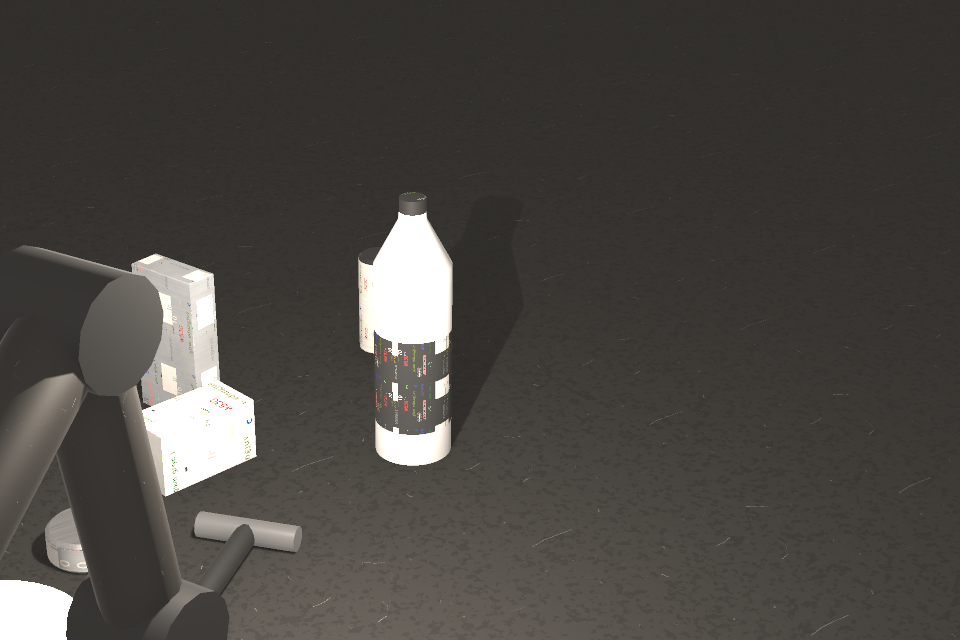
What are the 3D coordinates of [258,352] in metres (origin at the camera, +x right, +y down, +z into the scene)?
(-0.288, 0.042, 2.115)

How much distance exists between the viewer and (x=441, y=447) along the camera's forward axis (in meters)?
1.869

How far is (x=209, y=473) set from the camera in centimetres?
182.8

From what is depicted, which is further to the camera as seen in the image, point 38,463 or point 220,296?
point 220,296

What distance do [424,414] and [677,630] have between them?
407 millimetres

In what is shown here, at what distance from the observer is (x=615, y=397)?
6.620 feet

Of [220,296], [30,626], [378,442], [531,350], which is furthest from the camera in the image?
[220,296]

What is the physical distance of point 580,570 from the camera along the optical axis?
1.676 meters

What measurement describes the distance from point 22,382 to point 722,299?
1350 millimetres

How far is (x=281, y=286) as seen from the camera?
7.556ft

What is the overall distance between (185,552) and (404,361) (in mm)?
316

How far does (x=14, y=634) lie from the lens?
1.557m

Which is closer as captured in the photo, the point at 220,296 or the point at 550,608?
the point at 550,608

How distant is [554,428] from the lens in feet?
6.380

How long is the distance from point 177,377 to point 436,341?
33.7cm

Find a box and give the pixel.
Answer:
[182,329]

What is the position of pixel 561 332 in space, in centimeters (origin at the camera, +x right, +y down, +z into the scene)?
(10.9, 1.7, 218.2)

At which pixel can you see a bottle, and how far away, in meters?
(412, 339), 1.792 meters

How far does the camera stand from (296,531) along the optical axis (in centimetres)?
168.9
